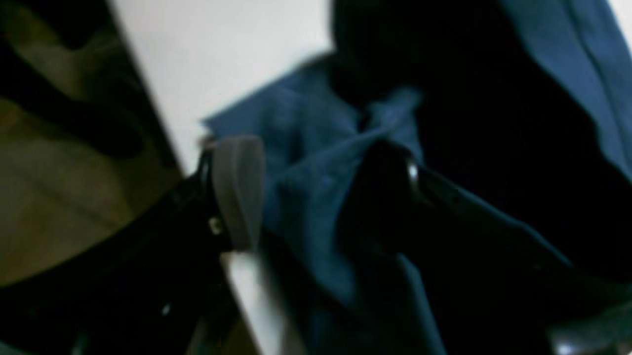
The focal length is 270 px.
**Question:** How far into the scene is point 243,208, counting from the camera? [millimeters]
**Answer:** Roughly 87 mm

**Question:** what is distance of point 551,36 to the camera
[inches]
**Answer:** Roughly 5.1 in

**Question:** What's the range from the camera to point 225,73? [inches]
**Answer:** Roughly 6.3 in

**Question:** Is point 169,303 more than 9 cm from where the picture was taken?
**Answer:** No

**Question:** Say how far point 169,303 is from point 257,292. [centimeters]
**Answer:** Roughly 8.8 cm

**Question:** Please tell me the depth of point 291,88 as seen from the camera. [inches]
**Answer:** Roughly 5.4 in

